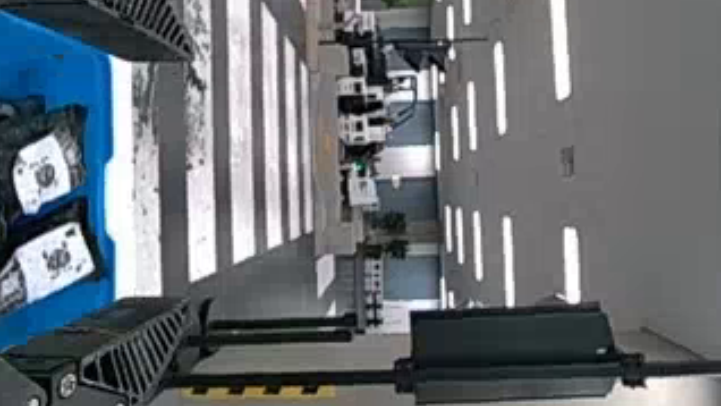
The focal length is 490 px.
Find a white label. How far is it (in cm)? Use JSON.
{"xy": [53, 257], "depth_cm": 46.2}
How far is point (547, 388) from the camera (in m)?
1.718
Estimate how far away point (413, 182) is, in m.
11.330
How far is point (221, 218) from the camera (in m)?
3.205
